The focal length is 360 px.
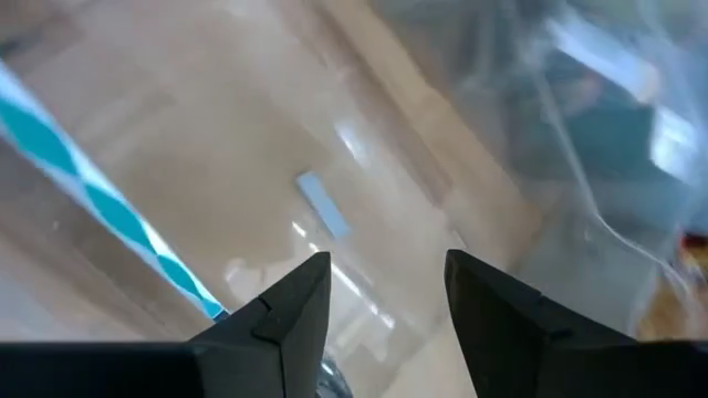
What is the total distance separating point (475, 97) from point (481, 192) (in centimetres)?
5.9

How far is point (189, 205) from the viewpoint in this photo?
0.496 ft

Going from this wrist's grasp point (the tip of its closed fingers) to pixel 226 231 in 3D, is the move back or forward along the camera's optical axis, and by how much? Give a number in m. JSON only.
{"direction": "forward", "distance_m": 0.049}

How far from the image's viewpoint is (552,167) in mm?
223

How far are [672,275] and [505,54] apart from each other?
0.14 metres

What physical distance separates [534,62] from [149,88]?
17.7 centimetres

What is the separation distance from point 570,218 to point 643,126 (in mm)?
87

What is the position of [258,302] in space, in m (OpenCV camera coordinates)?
(-0.020, 0.020, 0.072)

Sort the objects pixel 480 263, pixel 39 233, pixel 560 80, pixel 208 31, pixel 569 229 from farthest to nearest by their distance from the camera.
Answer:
pixel 569 229, pixel 560 80, pixel 208 31, pixel 39 233, pixel 480 263

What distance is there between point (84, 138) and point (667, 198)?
0.884 feet

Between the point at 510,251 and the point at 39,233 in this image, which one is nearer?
the point at 39,233

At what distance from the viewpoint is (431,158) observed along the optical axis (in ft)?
0.69

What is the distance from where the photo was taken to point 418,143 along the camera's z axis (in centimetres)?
20.3

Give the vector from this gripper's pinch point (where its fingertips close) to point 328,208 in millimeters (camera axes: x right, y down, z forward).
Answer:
(-25, -16, 70)

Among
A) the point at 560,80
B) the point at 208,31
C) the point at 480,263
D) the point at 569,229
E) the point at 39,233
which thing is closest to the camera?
the point at 480,263

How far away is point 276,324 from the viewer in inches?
2.49

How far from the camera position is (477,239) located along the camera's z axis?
0.755 feet

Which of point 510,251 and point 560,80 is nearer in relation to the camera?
point 560,80

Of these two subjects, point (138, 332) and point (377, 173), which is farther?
point (377, 173)

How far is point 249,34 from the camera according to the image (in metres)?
0.16

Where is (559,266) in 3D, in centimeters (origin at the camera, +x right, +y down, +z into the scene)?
(12.7, 4.0, 22.3)

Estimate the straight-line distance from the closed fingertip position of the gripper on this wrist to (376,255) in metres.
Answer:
0.09

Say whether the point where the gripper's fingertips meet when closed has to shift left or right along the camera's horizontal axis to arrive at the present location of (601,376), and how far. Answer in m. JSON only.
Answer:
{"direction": "right", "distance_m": 0.022}

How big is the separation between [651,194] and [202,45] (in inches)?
9.19

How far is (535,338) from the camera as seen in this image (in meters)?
0.06

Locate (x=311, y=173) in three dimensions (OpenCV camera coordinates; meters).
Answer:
(-0.022, -0.014, 0.175)

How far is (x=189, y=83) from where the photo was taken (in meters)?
0.15
